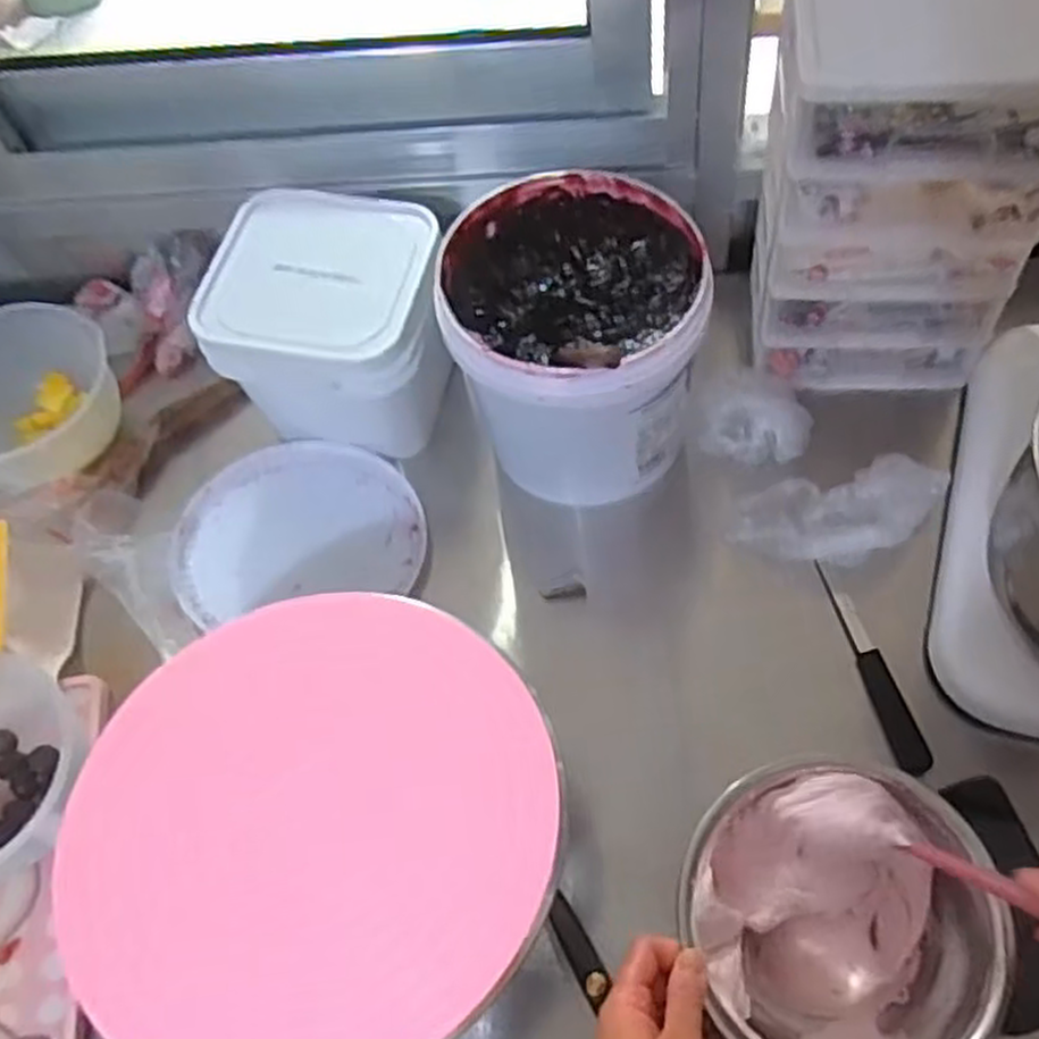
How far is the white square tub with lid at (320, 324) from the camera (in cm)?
77.1
